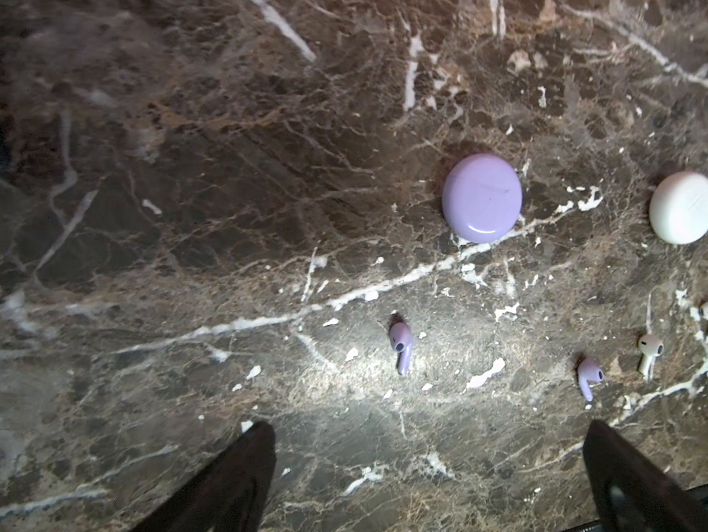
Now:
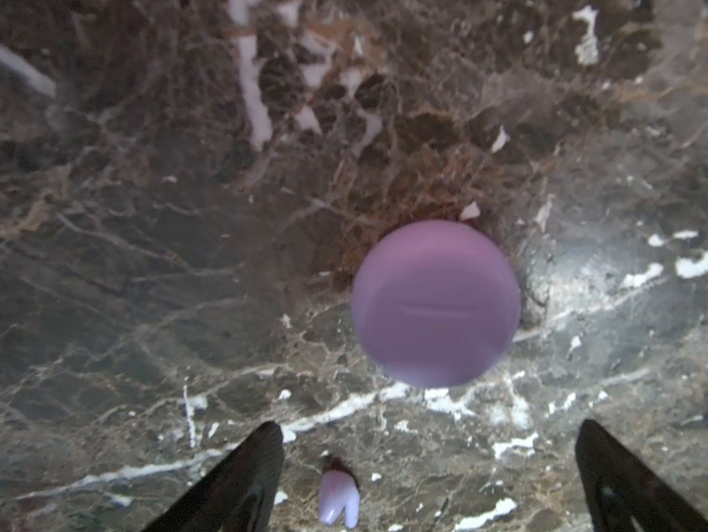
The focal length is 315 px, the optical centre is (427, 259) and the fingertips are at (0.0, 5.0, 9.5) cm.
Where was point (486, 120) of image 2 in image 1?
[505, 120]
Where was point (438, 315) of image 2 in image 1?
[489, 193]
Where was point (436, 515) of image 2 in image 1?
[456, 373]
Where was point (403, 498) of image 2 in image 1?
[437, 356]
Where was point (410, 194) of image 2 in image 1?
[470, 146]
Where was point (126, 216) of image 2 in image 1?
[324, 129]
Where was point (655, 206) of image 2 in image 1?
[568, 172]
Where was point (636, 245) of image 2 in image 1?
[562, 190]
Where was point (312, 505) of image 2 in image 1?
[373, 362]
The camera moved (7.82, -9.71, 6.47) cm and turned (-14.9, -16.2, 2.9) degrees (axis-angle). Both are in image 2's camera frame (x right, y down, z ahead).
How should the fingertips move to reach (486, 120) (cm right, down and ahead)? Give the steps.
Same point in image 1: (505, 120)
Lens distortion: small, but non-square pixels can throw off triangulation
Estimated depth ≈ 8.7 cm
Right of the camera ≈ 1.7 cm
Down from the camera ≈ -3.6 cm
Offset = (right, down, depth) - fingertips = (1.7, -3.6, 8.7) - (0.0, 5.0, 9.5) = (1.7, -8.6, -0.8) cm
Would the fingertips close on that exact spot? no
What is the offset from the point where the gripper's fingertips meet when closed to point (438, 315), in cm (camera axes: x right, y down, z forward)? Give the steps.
Same point in image 1: (489, 193)
Lens distortion: small
Corrected for the turn = (489, 193) rotated by (14.9, 16.2, -2.9) degrees = (596, 80)
Parallax in y = 80 - 315 = -235 px
Pixels from centre = 80 - 259 = -179 px
Depth = (focal length * move down - pixels from centre * move ahead) / parallax = (315 * (-9.71) - (-179) * 6.47) / (-235) = (-3058.65 - (-1158.13)) / (-235) = -1900.52 / (-235) = 8.1 cm
Right of the camera = (x - centre x) * depth / focal length = (438 - 427) * 8.1 / 315 = 0.3 cm
Down from the camera = (y - centre y) * depth / focal length = (315 - 259) * 8.1 / 315 = 1.4 cm
Offset = (right, down, depth) - fingertips = (0.3, 1.4, 8.1) - (0.0, 5.0, 9.5) = (0.3, -3.6, -1.4) cm
Would the fingertips close on that exact spot? no
